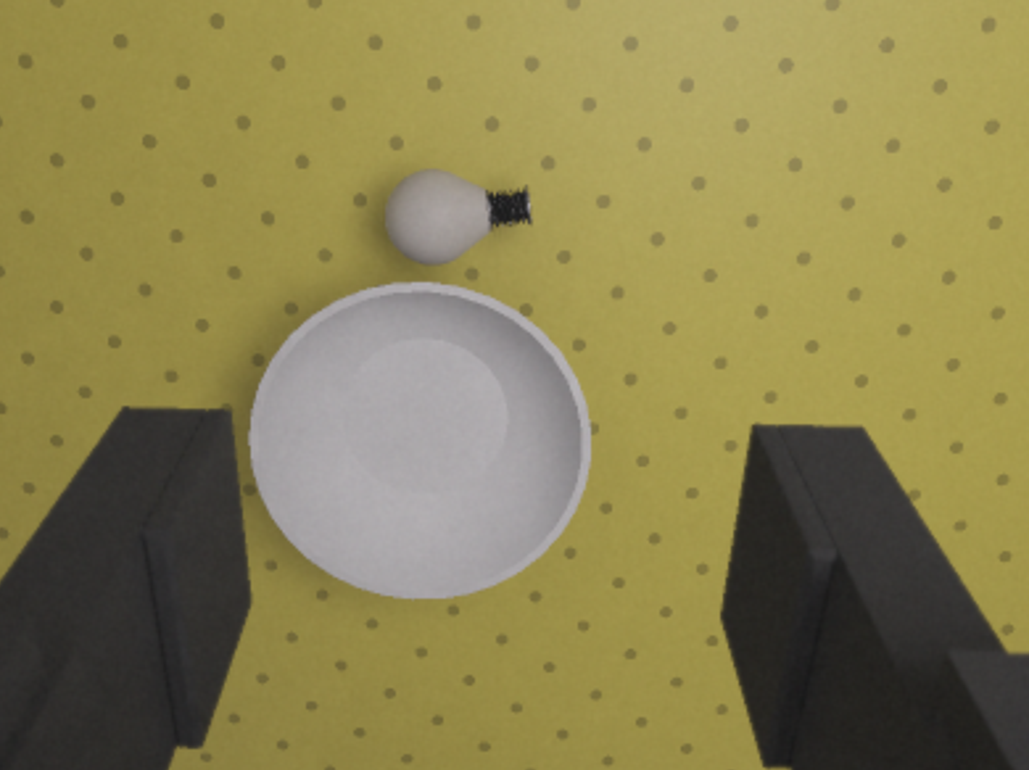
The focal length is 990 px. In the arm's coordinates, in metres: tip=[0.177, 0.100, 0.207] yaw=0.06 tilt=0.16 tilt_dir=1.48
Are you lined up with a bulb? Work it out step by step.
Bulb: at (447, 214)
Going straight down, the gripper lands at: (478, 179)
Gap right in the picture ~ -0.010 m
Gap up in the picture ~ -0.007 m
Picture right, in the arm's axes = (cos(yaw), sin(yaw)) = (cos(0.06), sin(0.06)) = (0.998, 0.060)
Picture up, in the arm's axes = (-sin(yaw), cos(yaw)) = (-0.060, 0.998)
Move = gap right * picture right + gap up * picture up = -0.010 * (0.998, 0.060) + (-0.007) * (-0.060, 0.998) = (-0.010, -0.008) m
Goal = tip + move = (0.177, 0.100) + (-0.010, -0.008) = (0.167, 0.092) m
Length of the move = sqrt((-0.010)**2 + (-0.008)**2) = 0.013 m
Lined up (within 0.02 m)? 0.013 < 0.02, so yes
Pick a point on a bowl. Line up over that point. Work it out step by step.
Bowl: at (420, 441)
Going straight down, the gripper lands at: (478, 179)
Gap right in the picture ~ -0.020 m
Gap up in the picture ~ -0.094 m
Picture right, in the arm's axes = (cos(yaw), sin(yaw)) = (cos(0.06), sin(0.06)) = (0.998, 0.060)
Picture up, in the arm's axes = (-sin(yaw), cos(yaw)) = (-0.060, 0.998)
Move = gap right * picture right + gap up * picture up = -0.020 * (0.998, 0.060) + (-0.094) * (-0.060, 0.998) = (-0.014, -0.095) m
Goal = tip + move = (0.177, 0.100) + (-0.014, -0.095) = (0.163, 0.005) m
Length of the move = sqrt((-0.014)**2 + (-0.095)**2) = 0.096 m
Already lined up (within 0.02 m)? 0.096 >= 0.02, so no
